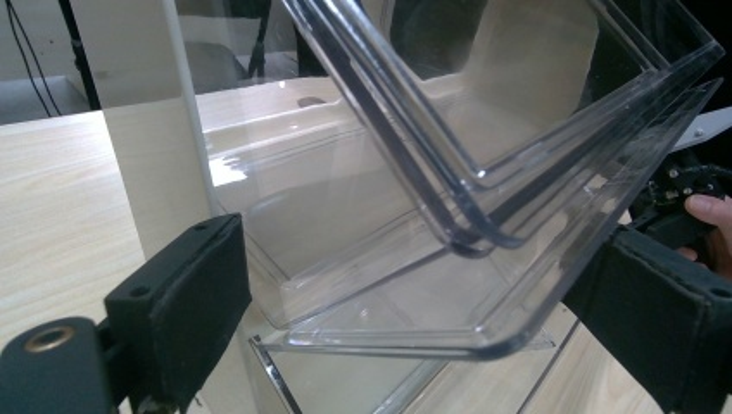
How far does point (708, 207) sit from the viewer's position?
0.985 ft

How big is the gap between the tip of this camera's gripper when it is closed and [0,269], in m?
0.29

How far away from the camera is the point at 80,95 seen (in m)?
1.27

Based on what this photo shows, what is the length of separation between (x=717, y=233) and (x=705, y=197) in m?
0.04

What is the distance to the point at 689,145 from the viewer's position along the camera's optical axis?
0.30m

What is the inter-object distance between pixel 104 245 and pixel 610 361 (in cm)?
39.1

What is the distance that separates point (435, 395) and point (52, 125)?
1.440 ft

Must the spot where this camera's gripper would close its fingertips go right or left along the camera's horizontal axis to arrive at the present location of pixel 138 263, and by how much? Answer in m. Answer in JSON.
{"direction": "left", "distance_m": 0.175}

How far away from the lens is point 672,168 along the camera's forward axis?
1.005 ft

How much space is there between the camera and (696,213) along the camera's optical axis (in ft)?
1.00

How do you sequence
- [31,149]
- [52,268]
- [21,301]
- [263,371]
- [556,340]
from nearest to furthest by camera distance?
[263,371]
[21,301]
[52,268]
[556,340]
[31,149]

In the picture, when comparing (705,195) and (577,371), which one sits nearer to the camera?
(577,371)

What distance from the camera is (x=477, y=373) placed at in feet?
0.83

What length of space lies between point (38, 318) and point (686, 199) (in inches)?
19.00

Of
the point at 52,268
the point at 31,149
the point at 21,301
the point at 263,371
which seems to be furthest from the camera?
the point at 31,149

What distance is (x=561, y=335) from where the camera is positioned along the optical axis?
0.29 meters

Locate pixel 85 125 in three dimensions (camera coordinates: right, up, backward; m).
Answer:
(-0.293, 0.086, -0.388)

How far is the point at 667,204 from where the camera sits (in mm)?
319

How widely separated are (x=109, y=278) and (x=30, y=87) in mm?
1420

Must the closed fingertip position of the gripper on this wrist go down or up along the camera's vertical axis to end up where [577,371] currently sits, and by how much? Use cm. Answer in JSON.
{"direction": "down", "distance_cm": 11.2}

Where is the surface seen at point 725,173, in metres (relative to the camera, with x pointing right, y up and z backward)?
(0.291, 0.027, -0.301)

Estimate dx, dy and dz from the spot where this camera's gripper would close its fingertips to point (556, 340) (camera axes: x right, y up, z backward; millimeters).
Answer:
(137, -95, -173)

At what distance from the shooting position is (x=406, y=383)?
23.9 centimetres

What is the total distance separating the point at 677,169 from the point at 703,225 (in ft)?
0.18

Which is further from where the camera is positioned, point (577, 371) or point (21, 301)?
point (577, 371)

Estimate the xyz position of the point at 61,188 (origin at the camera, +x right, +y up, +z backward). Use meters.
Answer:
(-0.257, 0.016, -0.313)

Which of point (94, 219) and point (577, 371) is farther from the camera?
point (94, 219)
